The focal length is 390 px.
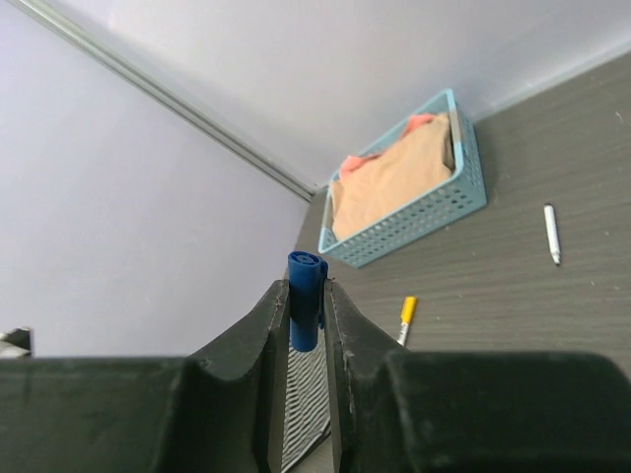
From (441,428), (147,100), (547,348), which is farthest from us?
(147,100)

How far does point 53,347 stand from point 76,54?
0.608m

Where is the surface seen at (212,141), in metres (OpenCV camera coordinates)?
(-0.245, -0.250, 0.967)

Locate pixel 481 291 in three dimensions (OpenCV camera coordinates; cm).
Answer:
(21.7, 6.3, 48.7)

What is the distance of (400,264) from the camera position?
0.632 meters

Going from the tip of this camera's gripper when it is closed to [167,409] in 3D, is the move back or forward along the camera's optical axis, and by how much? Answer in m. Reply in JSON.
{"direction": "back", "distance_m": 0.116}

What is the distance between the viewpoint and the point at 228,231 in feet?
3.127

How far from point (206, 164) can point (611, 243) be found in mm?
815

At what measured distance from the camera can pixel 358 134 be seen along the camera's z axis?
83.6 centimetres

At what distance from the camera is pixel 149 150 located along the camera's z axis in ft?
2.875

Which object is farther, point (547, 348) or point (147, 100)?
point (147, 100)

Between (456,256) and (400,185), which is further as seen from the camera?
(400,185)

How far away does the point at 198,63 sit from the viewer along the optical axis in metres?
0.801

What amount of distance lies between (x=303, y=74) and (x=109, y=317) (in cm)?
61.7

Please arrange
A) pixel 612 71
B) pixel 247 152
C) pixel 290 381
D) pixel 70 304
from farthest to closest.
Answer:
1. pixel 247 152
2. pixel 70 304
3. pixel 290 381
4. pixel 612 71

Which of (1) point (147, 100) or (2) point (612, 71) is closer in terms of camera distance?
(2) point (612, 71)

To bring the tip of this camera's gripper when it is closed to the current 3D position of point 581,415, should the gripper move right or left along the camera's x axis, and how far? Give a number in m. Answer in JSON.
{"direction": "right", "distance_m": 0.024}

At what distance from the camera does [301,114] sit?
84.0 centimetres

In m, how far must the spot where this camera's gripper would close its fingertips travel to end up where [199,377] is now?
0.109

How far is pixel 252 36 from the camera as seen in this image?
2.303 ft

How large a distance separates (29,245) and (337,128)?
2.139 ft

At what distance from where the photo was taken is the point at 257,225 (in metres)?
1.001

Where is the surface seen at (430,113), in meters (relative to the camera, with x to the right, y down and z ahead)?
(0.204, -0.217, 0.657)

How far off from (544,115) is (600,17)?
130 millimetres

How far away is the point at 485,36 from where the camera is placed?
57.0 centimetres

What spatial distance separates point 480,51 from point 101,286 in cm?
80.7

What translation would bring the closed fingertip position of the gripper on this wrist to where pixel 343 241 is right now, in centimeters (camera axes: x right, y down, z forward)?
(5.8, -1.6, 50.3)
